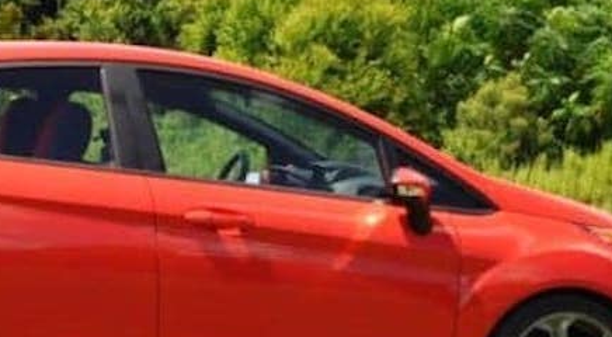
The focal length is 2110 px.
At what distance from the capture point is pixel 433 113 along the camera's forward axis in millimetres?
42630

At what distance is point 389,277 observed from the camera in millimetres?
8176

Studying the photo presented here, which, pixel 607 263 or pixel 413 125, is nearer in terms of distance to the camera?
pixel 607 263

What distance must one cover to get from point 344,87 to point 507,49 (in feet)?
11.5

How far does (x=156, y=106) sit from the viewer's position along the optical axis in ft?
27.0

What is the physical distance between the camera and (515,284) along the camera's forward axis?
8.29 meters

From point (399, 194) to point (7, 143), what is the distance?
1526 millimetres

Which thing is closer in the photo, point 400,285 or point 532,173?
point 400,285

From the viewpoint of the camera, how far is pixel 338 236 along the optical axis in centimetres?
814

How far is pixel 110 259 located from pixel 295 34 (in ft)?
114

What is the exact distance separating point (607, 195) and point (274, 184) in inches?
1002

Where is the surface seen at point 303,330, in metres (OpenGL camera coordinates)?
(-0.01, -0.62, -8.08)

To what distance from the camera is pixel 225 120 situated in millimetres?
8338

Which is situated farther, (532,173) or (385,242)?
(532,173)

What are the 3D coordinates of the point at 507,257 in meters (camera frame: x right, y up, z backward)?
(0.78, -0.35, -8.31)

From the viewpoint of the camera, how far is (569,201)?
8.91 m

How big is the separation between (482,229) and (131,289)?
1443 mm

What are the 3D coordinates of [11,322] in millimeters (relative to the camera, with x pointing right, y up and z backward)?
(-1085, -568, -7765)

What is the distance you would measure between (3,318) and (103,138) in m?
0.82

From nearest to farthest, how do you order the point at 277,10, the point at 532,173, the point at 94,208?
the point at 94,208
the point at 532,173
the point at 277,10

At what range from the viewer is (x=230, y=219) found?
26.3 ft

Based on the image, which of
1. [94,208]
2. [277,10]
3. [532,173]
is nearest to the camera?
[94,208]

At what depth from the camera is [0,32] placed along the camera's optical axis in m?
49.4
